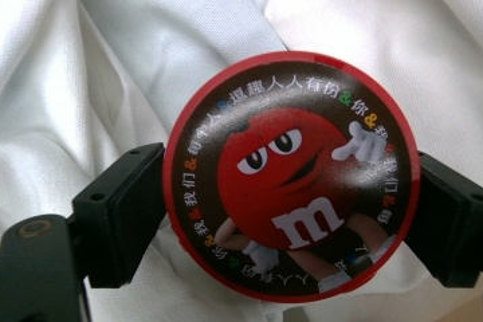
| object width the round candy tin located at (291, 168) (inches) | 2.5 |
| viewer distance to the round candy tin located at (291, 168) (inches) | 2.8 |
